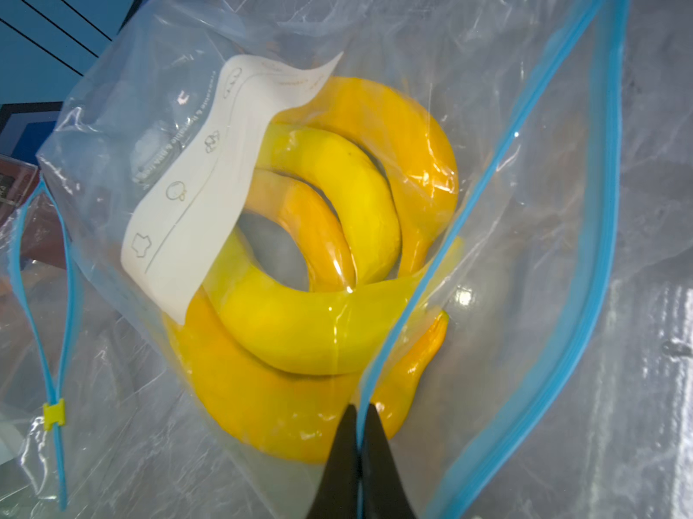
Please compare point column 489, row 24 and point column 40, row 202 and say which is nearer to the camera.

point column 489, row 24

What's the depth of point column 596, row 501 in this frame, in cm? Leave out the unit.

10.4

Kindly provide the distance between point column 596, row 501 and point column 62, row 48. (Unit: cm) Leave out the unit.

70.7

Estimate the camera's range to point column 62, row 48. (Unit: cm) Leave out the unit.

43.7

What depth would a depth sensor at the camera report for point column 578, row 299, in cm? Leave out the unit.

12.2

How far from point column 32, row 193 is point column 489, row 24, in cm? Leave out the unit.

41.3

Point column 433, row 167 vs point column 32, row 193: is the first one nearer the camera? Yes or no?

yes

